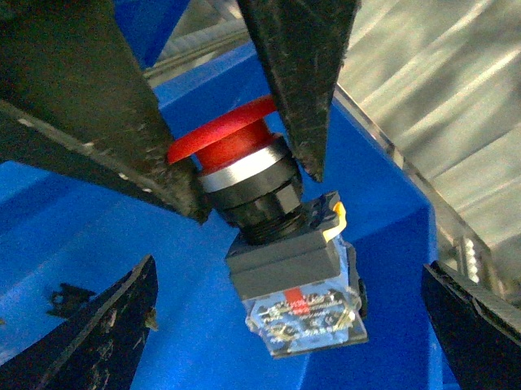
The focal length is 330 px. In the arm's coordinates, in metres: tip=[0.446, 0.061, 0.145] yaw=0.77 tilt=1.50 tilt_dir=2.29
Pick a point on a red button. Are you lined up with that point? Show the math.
Red button: at (277, 243)
Going straight down, the gripper lands at: (286, 271)
Offset right in the picture ≈ -0.012 m
Offset up in the picture ≈ -0.002 m
Picture right, in the arm's axes = (cos(yaw), sin(yaw)) = (cos(0.77), sin(0.77)) = (0.718, 0.696)
Picture up, in the arm's axes = (-sin(yaw), cos(yaw)) = (-0.696, 0.718)
Move = offset right × picture right + offset up × picture up = -0.012 × (0.718, 0.696) + (-0.002) × (-0.696, 0.718) = (-0.007, -0.010) m
Target = tip + move = (0.446, 0.061) + (-0.007, -0.010) = (0.439, 0.051) m
Length of the move = √((-0.007)² + (-0.010)²) = 0.012 m
Lined up (within 0.02 m)? 0.012 < 0.02, so yes
